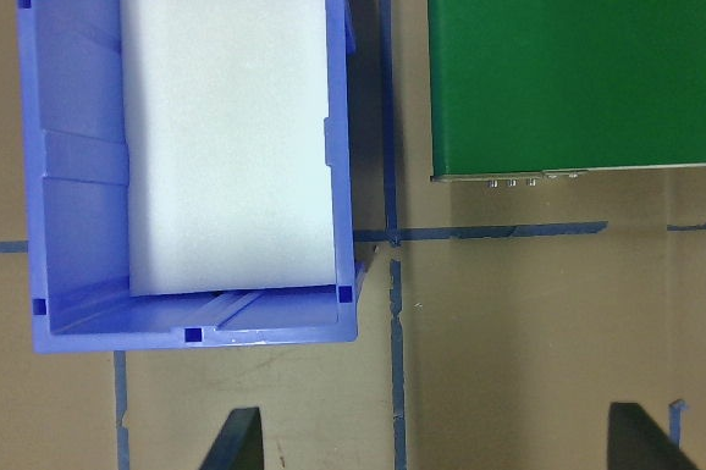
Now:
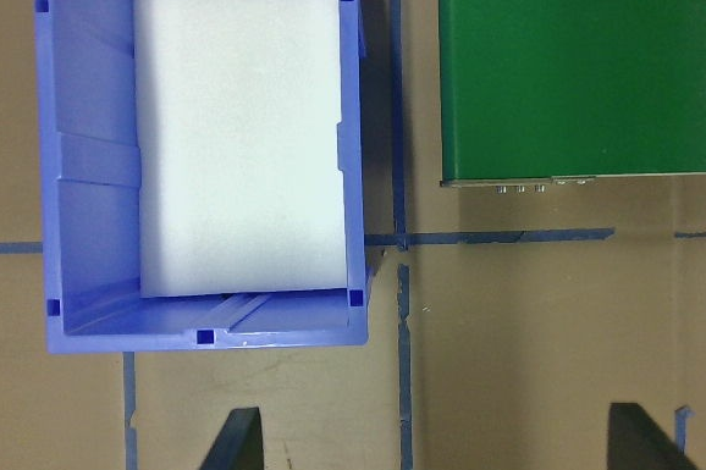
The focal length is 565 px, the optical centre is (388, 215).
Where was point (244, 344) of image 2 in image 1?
[234, 342]
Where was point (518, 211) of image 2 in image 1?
[510, 206]
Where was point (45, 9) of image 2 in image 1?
[28, 5]
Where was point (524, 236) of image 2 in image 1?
[517, 230]
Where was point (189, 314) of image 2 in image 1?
[179, 312]
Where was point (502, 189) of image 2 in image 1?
[493, 184]
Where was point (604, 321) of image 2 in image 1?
[597, 316]
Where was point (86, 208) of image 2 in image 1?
[72, 206]
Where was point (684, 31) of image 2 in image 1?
[675, 22]
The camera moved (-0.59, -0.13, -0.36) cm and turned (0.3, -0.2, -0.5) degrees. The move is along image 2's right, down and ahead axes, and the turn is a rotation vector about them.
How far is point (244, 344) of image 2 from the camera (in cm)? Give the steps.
Match in image 1: (234, 342)
Lens distortion: small
Corrected for the turn = (234, 342) rotated by (-0.3, 0.2, 0.5) degrees = (235, 344)
Shift in x = 235 - 244 = -9 px, too small to triangulate
Depth by eye ≈ 35.4 cm
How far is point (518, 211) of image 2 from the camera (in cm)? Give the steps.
Match in image 1: (510, 206)
Lens distortion: small
Corrected for the turn = (510, 206) rotated by (-0.3, 0.2, 0.5) degrees = (512, 210)
Shift in x = 512 - 518 = -6 px, too small to triangulate
Depth by eye ≈ 49.1 cm
